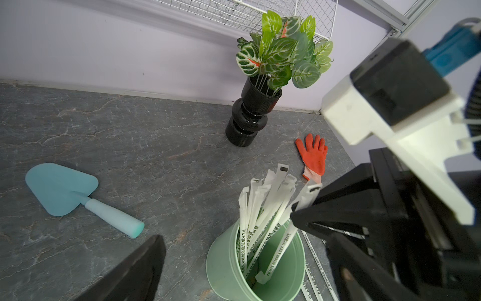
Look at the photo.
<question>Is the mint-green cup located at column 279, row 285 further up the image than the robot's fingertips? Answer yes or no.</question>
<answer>no</answer>
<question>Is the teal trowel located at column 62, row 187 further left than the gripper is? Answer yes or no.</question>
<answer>yes</answer>
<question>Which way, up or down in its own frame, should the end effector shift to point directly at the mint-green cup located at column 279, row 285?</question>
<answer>down</answer>
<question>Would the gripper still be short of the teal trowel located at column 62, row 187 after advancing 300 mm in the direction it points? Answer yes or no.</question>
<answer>no</answer>
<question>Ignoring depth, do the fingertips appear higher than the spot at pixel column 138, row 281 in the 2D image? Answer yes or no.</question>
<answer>yes</answer>
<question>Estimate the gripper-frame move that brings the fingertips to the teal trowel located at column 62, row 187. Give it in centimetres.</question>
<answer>31 left / 10 down / 17 forward</answer>
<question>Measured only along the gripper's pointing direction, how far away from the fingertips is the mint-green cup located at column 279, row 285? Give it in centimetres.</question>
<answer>7</answer>
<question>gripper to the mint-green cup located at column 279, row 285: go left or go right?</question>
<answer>right</answer>
